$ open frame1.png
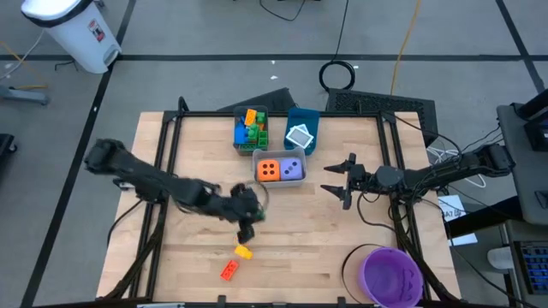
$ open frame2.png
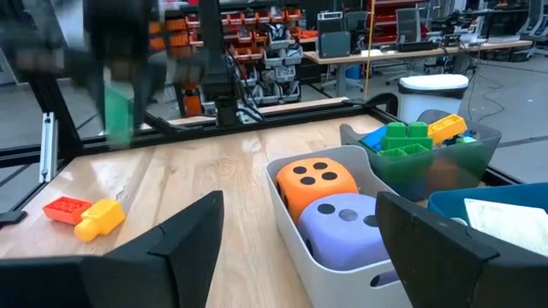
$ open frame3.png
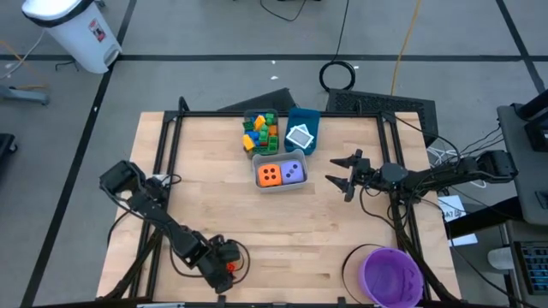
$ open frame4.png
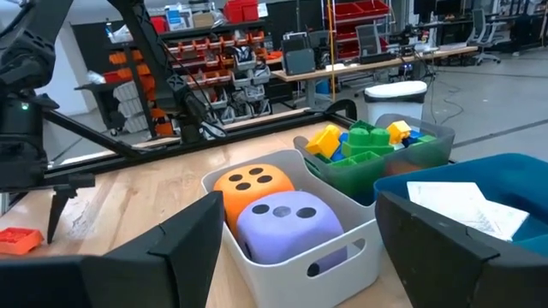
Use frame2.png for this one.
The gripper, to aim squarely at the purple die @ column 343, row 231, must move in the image down.
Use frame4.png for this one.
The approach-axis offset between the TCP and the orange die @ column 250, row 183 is 18.2 cm.
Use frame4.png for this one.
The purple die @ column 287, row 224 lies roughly 12.7 cm from the fingertips.
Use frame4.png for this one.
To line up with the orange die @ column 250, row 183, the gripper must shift left.
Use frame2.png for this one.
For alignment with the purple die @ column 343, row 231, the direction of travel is right.
